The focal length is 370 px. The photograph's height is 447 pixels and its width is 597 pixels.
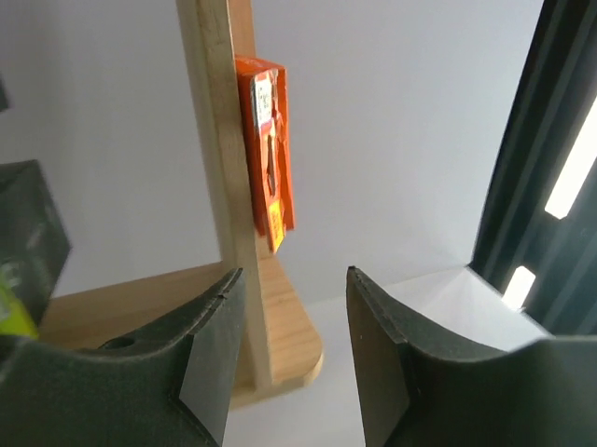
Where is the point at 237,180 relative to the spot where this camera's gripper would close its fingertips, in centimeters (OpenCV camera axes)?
(-3.4, -4.6, 6.0)

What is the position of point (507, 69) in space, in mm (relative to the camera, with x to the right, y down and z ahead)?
(352, -267, 610)

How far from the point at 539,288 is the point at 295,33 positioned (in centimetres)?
206.4

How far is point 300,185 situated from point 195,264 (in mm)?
221

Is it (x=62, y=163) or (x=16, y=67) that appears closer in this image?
(x=16, y=67)

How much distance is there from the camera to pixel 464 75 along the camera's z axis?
59.1 centimetres

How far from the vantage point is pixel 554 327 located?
190.7cm

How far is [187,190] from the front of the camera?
548 millimetres

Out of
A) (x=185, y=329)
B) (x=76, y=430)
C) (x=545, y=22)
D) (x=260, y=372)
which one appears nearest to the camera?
(x=76, y=430)

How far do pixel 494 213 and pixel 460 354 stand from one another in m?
2.407

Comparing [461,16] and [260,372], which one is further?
[461,16]

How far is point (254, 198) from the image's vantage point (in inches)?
8.50

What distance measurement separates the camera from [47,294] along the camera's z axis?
288 millimetres

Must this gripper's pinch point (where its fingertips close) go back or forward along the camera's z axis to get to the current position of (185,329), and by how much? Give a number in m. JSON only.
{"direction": "back", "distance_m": 0.067}

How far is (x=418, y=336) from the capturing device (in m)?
0.078

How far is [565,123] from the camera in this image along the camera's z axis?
1.708m

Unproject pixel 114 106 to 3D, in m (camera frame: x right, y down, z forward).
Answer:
(-0.234, -0.154, 0.461)

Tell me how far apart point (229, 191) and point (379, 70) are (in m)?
0.426

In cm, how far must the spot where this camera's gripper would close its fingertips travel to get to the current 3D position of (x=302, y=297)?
59.8

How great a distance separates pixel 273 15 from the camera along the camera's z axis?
17.95 inches

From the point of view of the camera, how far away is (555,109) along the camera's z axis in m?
1.742

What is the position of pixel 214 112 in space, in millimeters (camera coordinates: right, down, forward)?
(-44, -60, 190)

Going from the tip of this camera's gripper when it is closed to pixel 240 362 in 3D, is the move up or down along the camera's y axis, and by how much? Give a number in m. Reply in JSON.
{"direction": "down", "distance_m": 0.089}

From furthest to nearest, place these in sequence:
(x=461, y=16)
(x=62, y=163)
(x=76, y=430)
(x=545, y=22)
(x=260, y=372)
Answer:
(x=545, y=22) → (x=461, y=16) → (x=62, y=163) → (x=260, y=372) → (x=76, y=430)

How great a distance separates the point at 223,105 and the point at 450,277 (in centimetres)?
75.2

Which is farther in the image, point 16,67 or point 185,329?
point 16,67

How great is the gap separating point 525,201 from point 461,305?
154.1 centimetres
